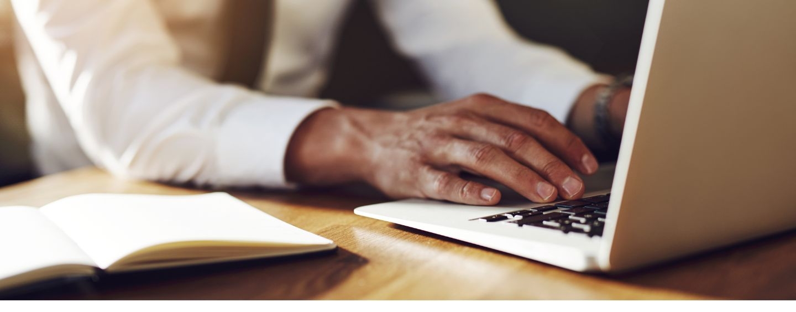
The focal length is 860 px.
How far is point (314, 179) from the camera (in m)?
0.668
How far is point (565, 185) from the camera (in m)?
0.530
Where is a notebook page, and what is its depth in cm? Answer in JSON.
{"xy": [165, 224], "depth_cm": 45.9}
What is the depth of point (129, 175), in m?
0.736
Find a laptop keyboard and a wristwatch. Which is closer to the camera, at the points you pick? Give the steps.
Laptop keyboard: pixel (560, 217), depth ≈ 46.6 cm
Wristwatch: pixel (606, 113), depth ≈ 69.0 cm
Compare the depths: 46.6 < 69.0
Closer to the camera: laptop keyboard
